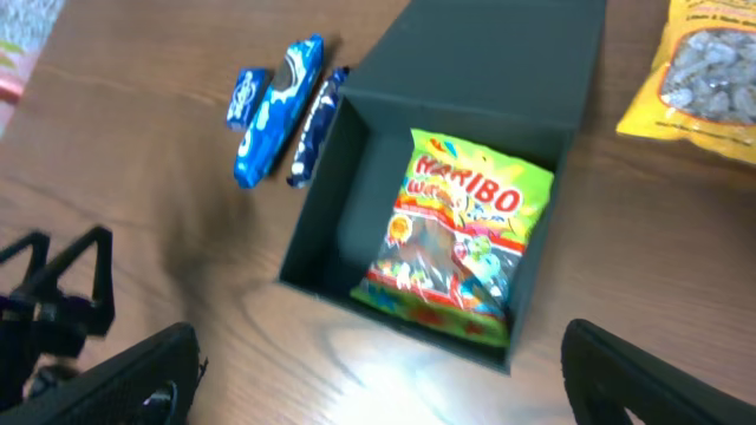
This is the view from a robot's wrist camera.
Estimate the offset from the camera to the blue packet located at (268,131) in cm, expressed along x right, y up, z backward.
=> (-11.7, 8.7, -42.4)
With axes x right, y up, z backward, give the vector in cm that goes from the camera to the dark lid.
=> (10.4, 13.9, -34.6)
